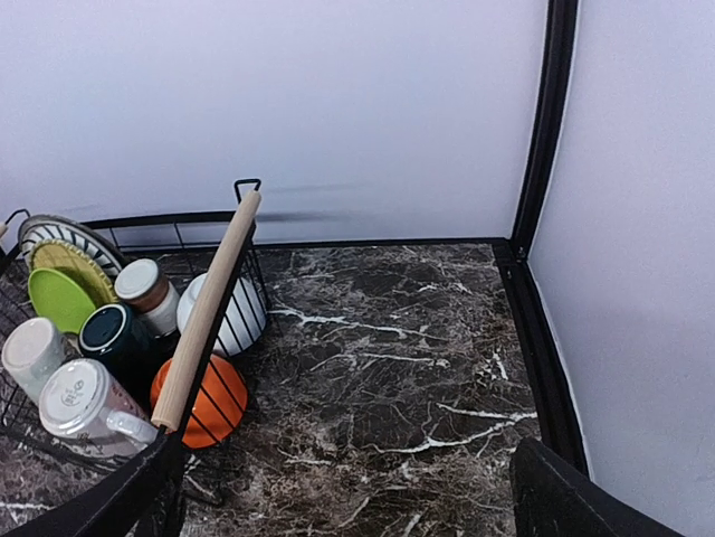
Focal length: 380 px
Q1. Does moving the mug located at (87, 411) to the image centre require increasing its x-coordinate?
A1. yes

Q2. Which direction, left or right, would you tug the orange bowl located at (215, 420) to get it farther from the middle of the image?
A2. left

